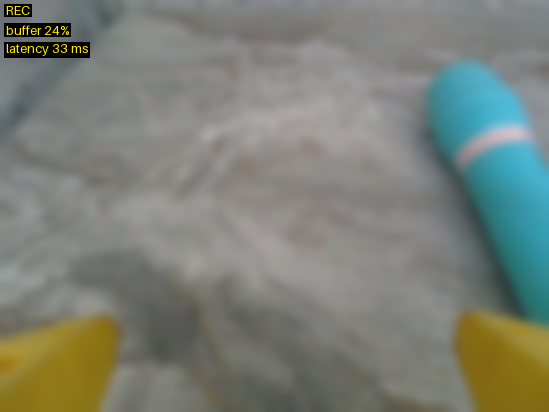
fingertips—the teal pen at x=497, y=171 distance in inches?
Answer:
I estimate 5 inches.
